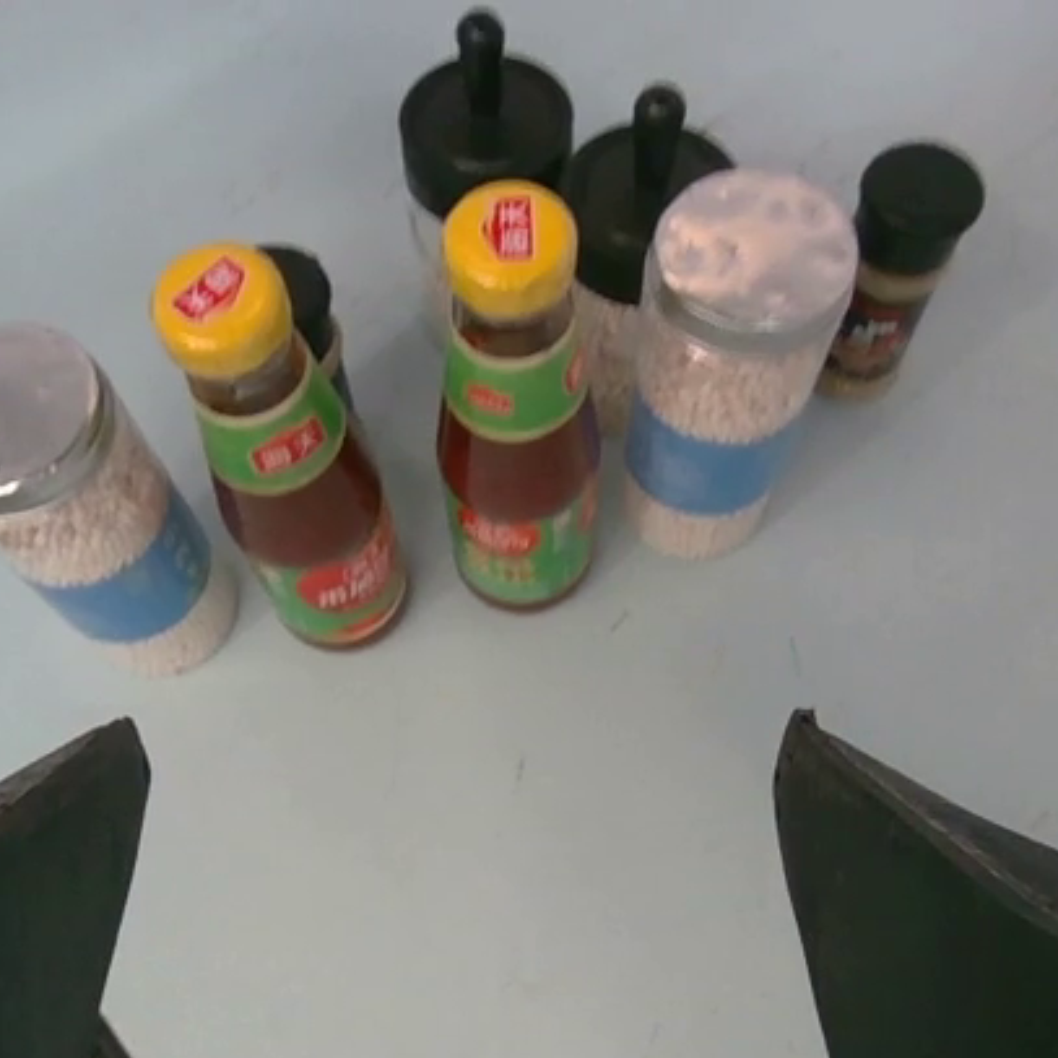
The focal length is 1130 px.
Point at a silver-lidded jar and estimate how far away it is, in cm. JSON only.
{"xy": [24, 440], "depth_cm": 30.5}
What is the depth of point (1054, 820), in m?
0.397
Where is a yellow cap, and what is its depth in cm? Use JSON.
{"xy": [508, 227], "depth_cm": 27.1}
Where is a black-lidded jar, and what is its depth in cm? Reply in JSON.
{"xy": [645, 157], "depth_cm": 35.7}
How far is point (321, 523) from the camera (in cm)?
34.0
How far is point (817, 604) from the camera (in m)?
0.432
